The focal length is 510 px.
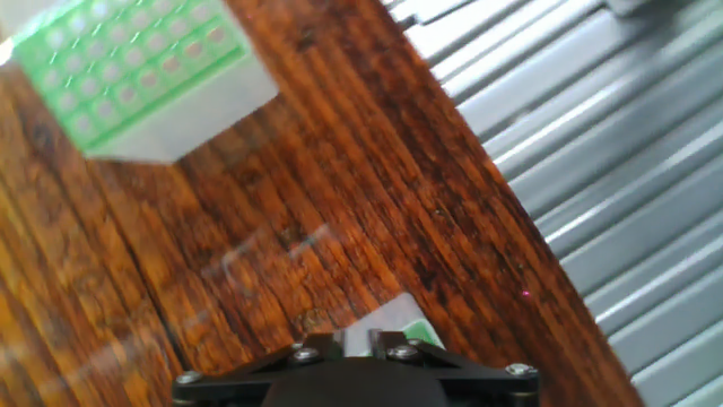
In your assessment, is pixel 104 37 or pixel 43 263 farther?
pixel 43 263

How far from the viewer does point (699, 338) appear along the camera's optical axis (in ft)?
1.45

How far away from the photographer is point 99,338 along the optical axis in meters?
0.45

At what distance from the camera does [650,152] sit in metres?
0.45

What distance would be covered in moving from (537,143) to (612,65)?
0.09m

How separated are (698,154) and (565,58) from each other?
0.14 meters

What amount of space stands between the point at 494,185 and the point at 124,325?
0.34 m

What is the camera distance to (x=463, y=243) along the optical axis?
1.455ft

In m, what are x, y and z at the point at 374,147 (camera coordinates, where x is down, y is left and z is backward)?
(-0.045, -0.008, -0.447)

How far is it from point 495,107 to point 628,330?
0.22 meters

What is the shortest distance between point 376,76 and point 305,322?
0.736ft

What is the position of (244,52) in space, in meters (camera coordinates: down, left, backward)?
(-0.092, 0.075, -0.321)

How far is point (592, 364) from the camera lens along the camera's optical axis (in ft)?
1.45

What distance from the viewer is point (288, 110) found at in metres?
0.45

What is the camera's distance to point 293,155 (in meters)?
0.45

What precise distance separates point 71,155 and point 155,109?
0.18 meters

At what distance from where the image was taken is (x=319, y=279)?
0.45 metres

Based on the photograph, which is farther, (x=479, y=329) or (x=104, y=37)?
(x=479, y=329)

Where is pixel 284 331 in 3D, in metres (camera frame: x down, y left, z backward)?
(0.116, 0.070, -0.445)

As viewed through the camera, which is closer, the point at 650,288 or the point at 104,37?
the point at 104,37

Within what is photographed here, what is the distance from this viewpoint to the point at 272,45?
450 mm
